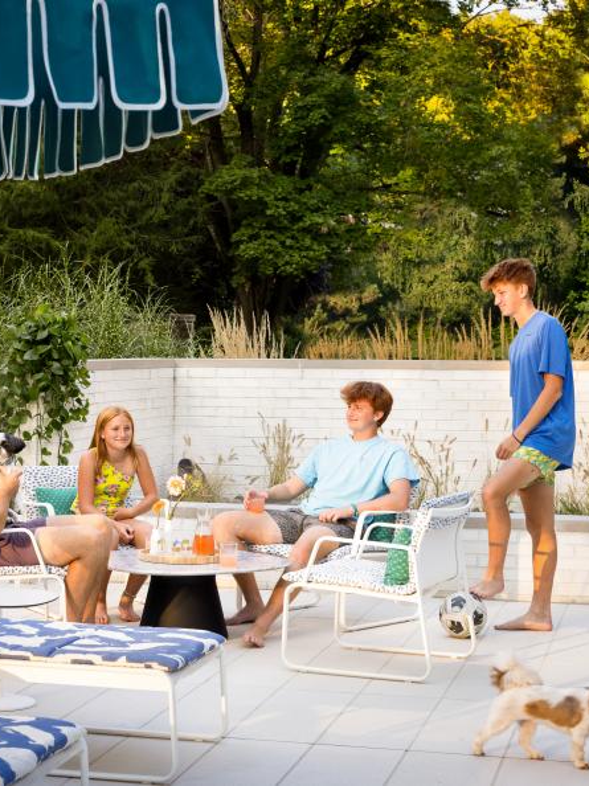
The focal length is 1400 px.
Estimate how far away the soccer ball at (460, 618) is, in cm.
717.2
